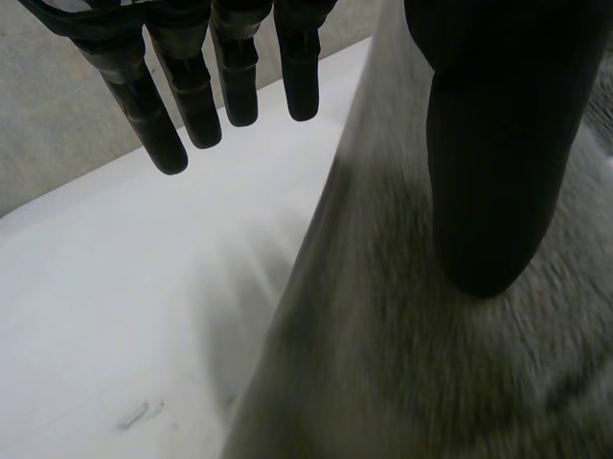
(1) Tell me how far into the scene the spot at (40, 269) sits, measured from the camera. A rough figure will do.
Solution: Depth: 37 cm.
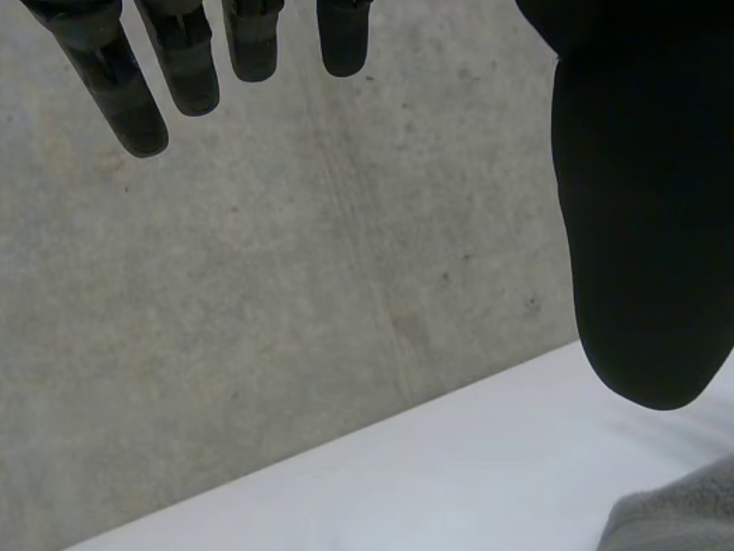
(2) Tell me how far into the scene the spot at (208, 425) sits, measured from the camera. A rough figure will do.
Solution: Depth: 67 cm.
